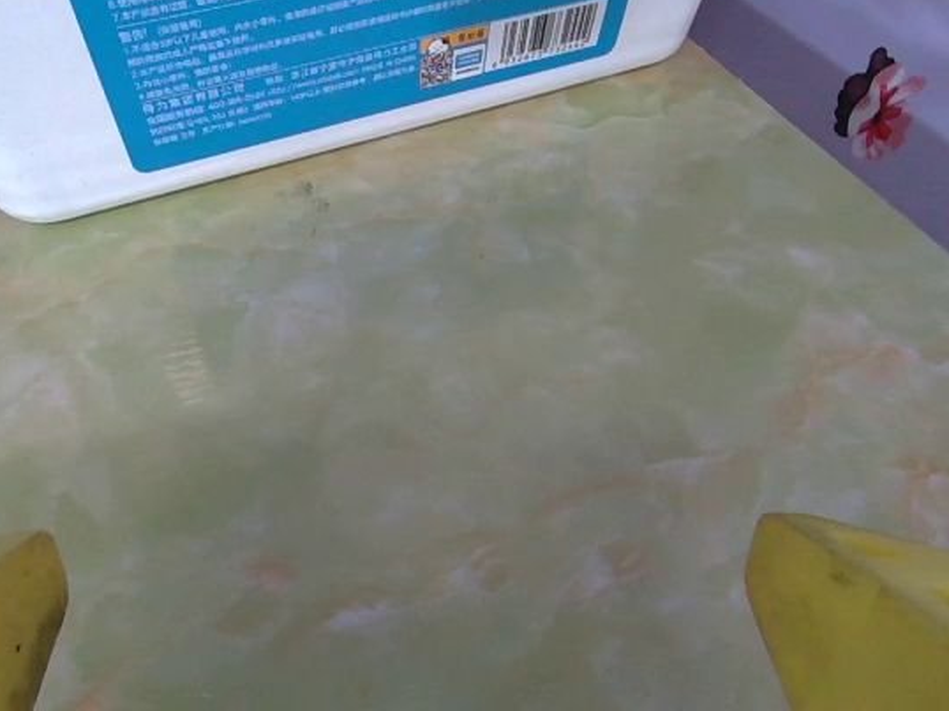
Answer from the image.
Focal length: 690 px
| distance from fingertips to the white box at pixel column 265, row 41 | 6.4 in. |
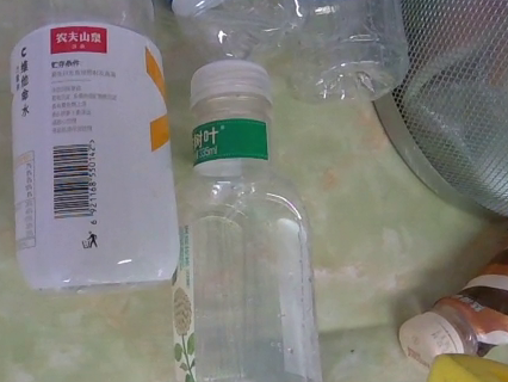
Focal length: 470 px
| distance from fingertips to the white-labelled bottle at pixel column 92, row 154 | 3.8 in. |
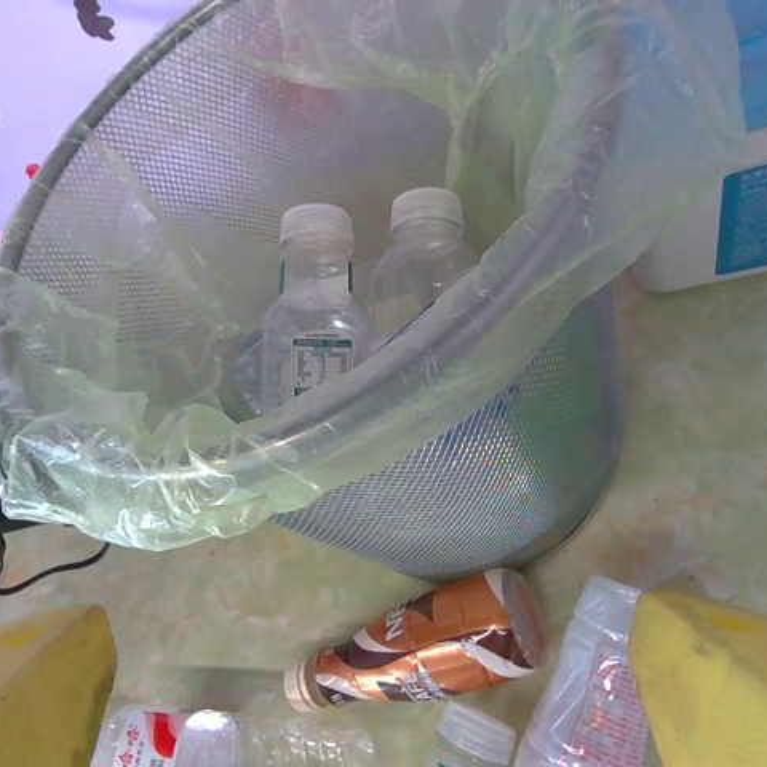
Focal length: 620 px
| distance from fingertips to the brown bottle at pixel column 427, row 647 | 10.7 in. |
